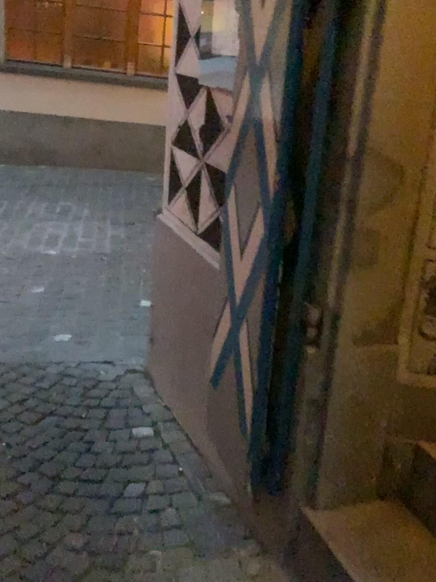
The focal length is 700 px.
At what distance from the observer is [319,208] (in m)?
1.61

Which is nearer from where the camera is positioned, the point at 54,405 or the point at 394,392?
the point at 394,392

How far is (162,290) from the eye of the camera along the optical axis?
2874mm

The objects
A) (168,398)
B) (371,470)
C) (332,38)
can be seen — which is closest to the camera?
(332,38)

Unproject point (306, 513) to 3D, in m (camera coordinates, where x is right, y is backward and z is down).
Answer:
(0.23, -1.80, 0.58)

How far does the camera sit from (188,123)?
259 cm

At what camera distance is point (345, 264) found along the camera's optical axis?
162 cm

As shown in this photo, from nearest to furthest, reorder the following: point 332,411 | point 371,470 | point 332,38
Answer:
point 332,38, point 332,411, point 371,470

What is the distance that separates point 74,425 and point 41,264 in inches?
83.4

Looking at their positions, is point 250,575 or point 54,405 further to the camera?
point 54,405

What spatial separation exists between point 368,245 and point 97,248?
353 centimetres

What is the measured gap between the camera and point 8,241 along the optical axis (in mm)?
5051

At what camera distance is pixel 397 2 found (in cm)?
145

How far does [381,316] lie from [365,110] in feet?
1.64

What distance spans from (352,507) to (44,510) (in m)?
0.93

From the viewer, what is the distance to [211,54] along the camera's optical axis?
2.29 metres

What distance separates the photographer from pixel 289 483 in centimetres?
184

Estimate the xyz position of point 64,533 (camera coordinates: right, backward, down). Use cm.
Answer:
(-44, -203, 69)

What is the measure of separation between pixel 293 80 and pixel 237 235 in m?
0.43

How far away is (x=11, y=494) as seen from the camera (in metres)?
2.21

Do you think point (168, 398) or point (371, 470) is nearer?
point (371, 470)

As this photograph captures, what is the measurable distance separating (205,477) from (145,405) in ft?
1.92

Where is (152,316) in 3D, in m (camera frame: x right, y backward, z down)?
(-0.28, -2.95, 0.11)
